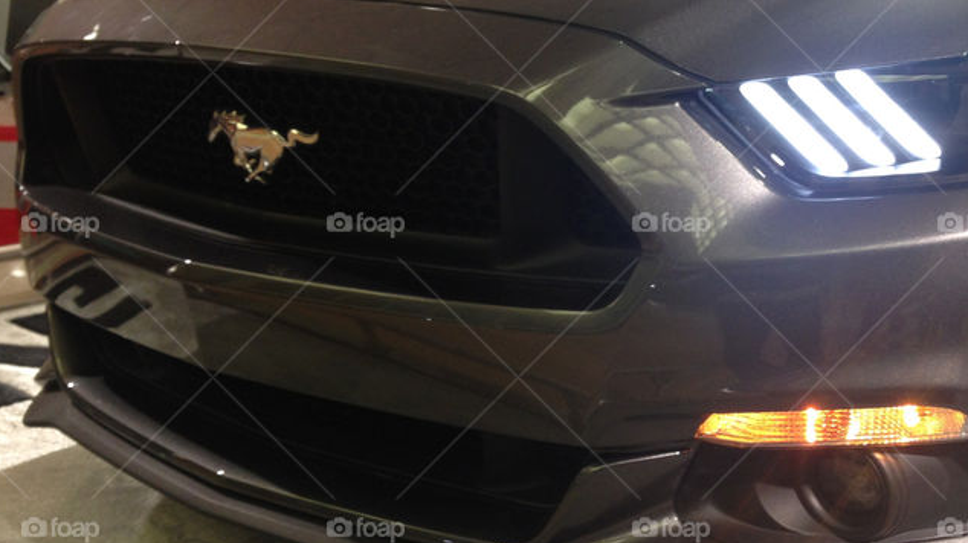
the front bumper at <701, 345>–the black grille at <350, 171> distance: 0.56 m
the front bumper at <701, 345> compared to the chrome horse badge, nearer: the front bumper
